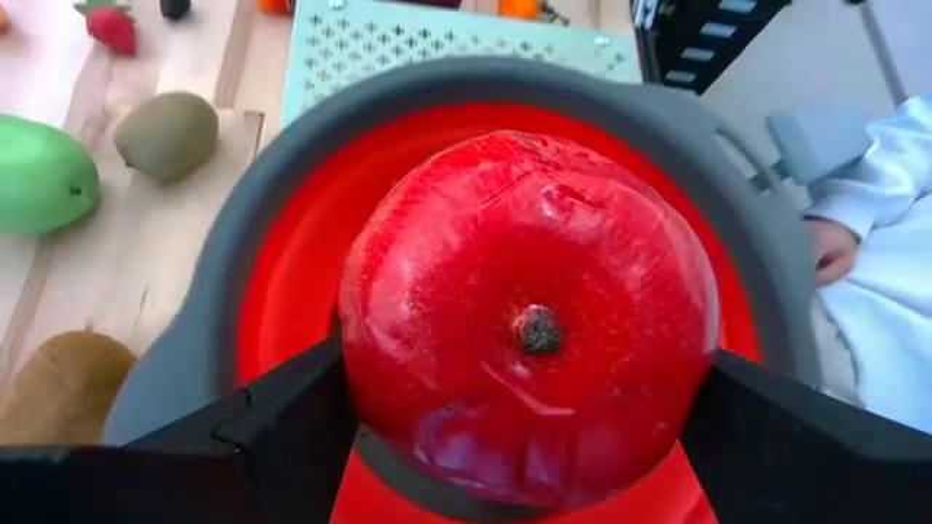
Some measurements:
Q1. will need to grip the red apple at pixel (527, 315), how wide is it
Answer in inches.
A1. About 2.6 inches across.

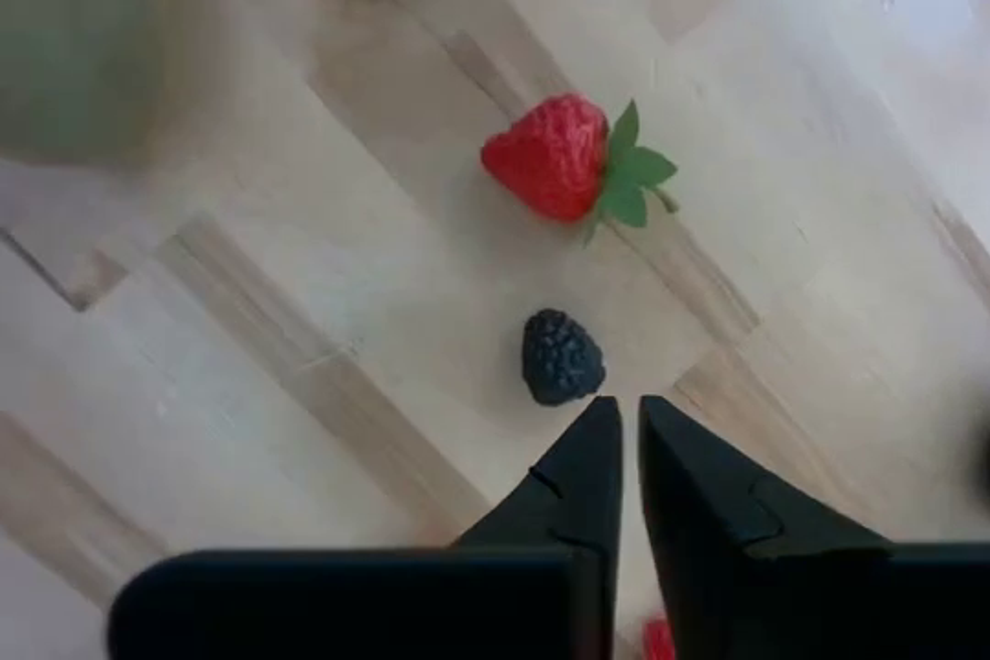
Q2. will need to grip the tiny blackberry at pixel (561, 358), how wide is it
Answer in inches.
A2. About 0.8 inches across.

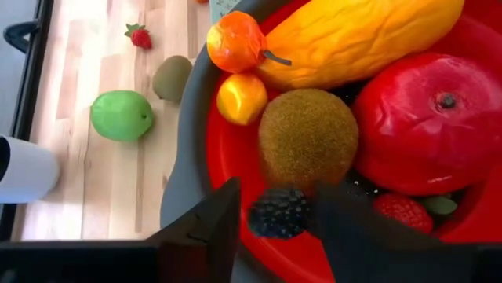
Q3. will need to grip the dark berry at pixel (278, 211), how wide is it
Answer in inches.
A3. About 1.0 inches across.

